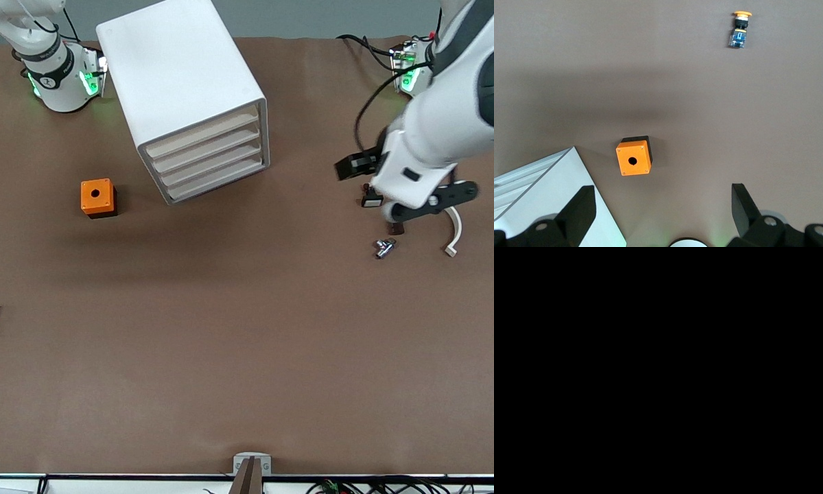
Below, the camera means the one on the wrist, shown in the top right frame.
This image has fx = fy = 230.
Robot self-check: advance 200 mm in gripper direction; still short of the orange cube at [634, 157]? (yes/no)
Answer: Yes
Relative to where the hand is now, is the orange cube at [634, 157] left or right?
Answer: Left
